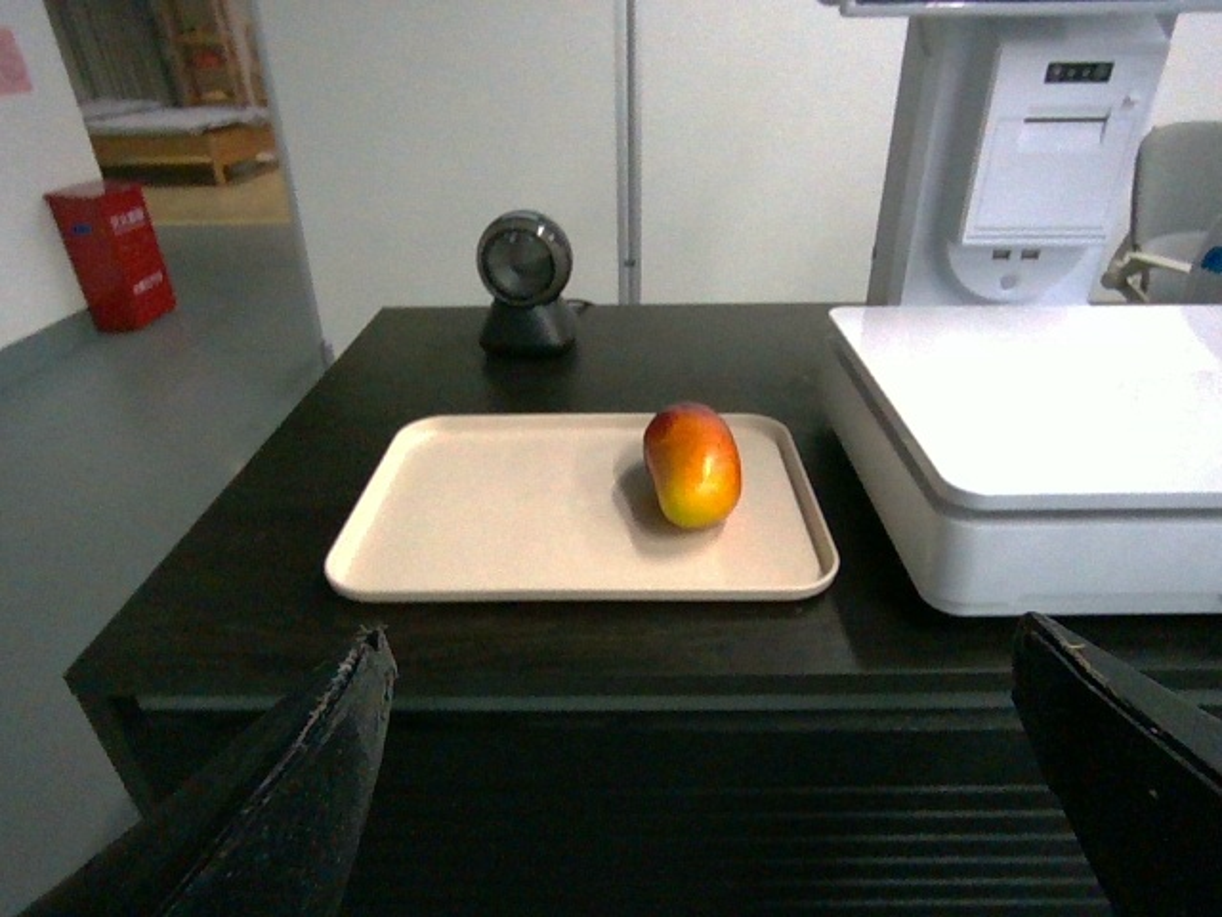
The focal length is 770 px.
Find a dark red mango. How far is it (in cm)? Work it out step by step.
Location: (694, 465)
Endpoints: (652, 480), (738, 451)
Span in the image = √((738 − 652)² + (480 − 451)²) = 91 px
True span ≈ 5.7 cm
Distance = focal length × true span / span in the image = 770 × 5.7 / 91 = 48.2 cm
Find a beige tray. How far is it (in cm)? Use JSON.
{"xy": [495, 528], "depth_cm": 49.7}
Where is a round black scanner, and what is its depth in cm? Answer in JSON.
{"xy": [527, 277], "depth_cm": 73.2}
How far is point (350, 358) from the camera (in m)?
0.756
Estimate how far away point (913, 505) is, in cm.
41.1
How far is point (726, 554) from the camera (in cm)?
46.6
